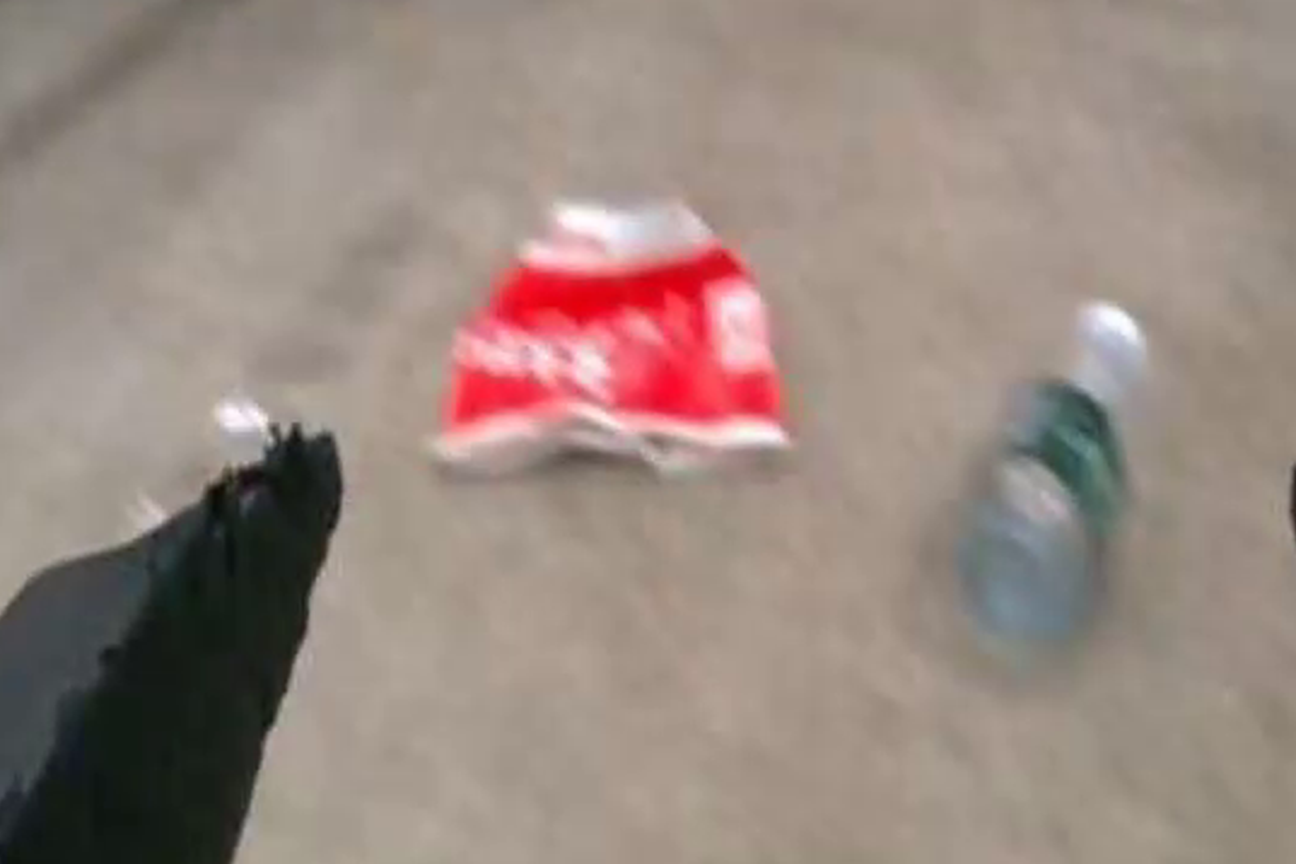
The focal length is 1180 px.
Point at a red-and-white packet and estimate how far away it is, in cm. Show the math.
Position in the image: (621, 339)
Endpoints: (458, 340), (769, 335)
Apparent size = sqrt((769 - 458)^2 + (340 - 335)^2) = 311 px
Actual size: about 15.1 cm
Distance = focal length * actual size / apparent size = 1180 * 15.1 / 311 = 57.3 cm
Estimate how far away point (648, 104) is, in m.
0.790
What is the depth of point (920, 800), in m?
0.439
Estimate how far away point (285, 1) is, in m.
0.898
